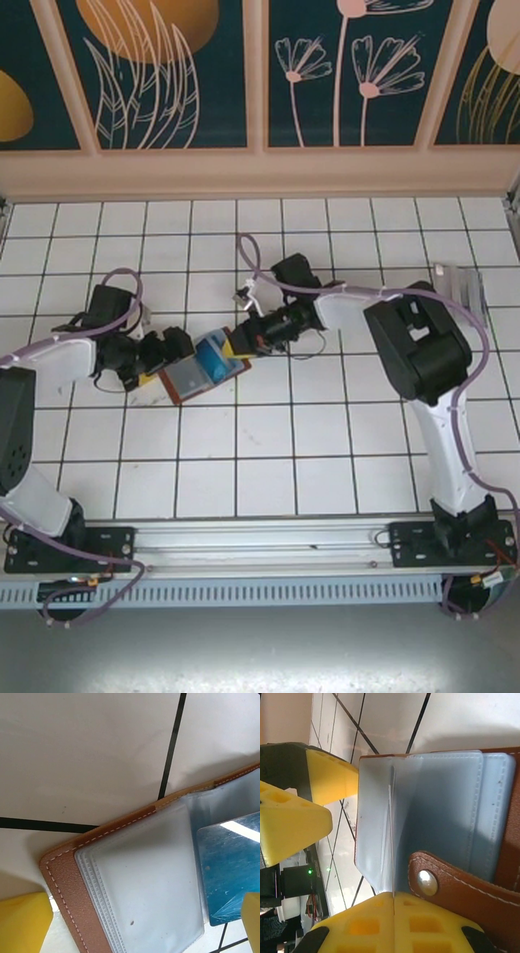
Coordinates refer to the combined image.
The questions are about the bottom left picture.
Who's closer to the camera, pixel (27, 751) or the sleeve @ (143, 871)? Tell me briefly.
Closer: pixel (27, 751)
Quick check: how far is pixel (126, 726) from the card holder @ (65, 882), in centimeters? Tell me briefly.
About 7.3 centimetres, straight-line.
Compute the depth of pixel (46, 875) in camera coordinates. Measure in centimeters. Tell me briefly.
8.9 centimetres from the camera.
